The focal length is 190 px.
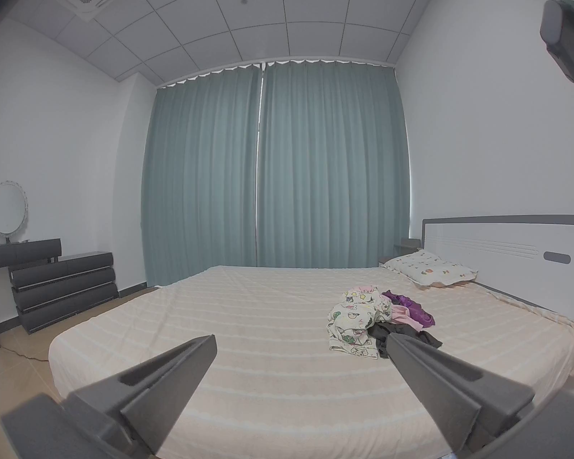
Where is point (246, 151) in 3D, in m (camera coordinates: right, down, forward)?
(-0.462, -0.879, 2.023)

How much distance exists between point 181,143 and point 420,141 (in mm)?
2742

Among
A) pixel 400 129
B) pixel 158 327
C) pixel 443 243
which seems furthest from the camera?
pixel 400 129

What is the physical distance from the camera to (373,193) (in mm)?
1894

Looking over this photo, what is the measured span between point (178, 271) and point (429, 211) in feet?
9.437

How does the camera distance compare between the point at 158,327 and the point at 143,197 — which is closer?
the point at 158,327

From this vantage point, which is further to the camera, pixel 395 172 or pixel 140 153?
pixel 140 153

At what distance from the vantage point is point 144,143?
2.135 metres

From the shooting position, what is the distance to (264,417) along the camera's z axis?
0.252 meters

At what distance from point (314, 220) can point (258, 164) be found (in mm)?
859

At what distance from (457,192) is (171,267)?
10.092 ft

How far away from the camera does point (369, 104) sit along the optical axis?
1.866 m

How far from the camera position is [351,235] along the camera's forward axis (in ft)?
6.308

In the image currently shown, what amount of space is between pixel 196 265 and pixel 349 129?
2.371 m

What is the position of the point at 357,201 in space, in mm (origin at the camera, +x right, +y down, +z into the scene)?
(744, -304, 1909)

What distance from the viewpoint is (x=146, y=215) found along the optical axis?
218.2cm

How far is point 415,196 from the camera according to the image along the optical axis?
172.3 cm

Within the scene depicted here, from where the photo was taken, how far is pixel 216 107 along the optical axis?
6.760 ft

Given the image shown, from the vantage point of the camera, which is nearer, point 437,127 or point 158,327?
point 158,327

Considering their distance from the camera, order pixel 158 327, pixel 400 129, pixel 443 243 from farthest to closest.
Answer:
pixel 400 129 → pixel 443 243 → pixel 158 327

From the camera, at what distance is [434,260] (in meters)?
1.151

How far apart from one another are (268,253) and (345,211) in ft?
3.081

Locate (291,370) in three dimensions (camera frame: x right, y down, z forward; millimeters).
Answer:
(6, 356, 395)
